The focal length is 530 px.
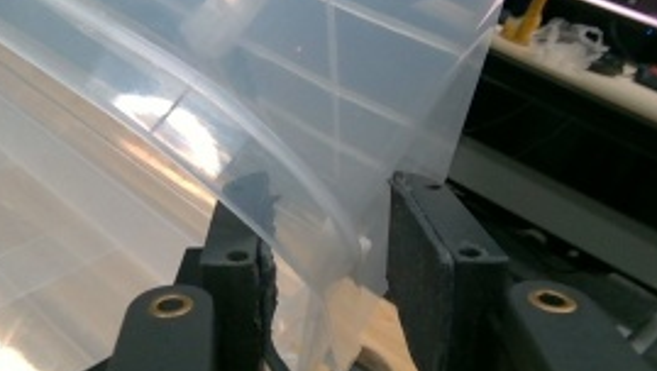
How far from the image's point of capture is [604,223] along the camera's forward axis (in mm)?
1546

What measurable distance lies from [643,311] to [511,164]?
696mm

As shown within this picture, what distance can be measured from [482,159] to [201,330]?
163.0cm

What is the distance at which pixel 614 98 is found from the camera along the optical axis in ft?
3.366

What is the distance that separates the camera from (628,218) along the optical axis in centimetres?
151.4

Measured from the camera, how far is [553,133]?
5.499 feet

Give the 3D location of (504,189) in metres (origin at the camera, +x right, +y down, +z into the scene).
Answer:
(0.522, 0.011, 1.636)

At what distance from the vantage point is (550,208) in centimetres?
159.8

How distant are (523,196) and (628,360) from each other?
1648 mm

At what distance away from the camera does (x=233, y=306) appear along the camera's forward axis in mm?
79

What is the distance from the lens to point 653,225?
1.552 m

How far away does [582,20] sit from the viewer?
1.317 meters

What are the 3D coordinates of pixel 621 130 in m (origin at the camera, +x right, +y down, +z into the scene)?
(0.551, -0.104, 1.044)

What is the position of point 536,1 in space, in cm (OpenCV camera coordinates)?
(42.2, -37.8, 111.2)

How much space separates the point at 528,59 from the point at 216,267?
108.0 cm

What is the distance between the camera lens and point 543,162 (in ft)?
5.604
